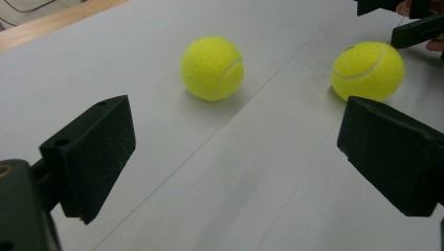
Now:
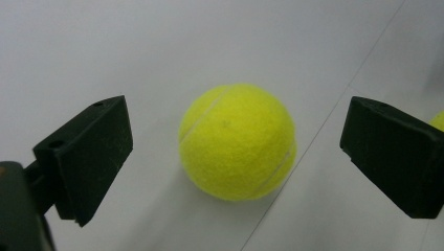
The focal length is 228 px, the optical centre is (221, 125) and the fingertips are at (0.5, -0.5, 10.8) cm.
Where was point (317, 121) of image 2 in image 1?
[269, 75]
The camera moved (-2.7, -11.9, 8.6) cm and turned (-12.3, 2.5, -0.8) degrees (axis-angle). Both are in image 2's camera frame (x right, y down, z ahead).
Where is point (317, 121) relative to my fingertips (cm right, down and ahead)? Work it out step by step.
In image 1: (269, 75)
Lens distortion: small
Without the rotation = (269, 75) rotated by (12.3, -2.5, 0.8) degrees = (263, 22)
Parallax in y = 22 - 121 = -99 px
Pixels from centre = 22 - 125 = -103 px
Depth = (focal length * move down - pixels from centre * move ahead) / parallax = (228 * (-11.9) - (-103) * 8.6) / (-99) = (-2713.2 - (-885.8)) / (-99) = -1827.4 / (-99) = 18.5 cm
Right of the camera = (x - centre x) * depth / focal length = (317 - 221) * 18.5 / 228 = 7.8 cm
Down from the camera = (y - centre y) * depth / focal length = (121 - 125) * 18.5 / 228 = -0.3 cm
Offset = (right, down, depth) - fingertips = (7.8, -0.3, 18.5) - (0.5, -0.5, 10.8) = (7.3, 0.2, 7.7) cm
Between the fingers? no
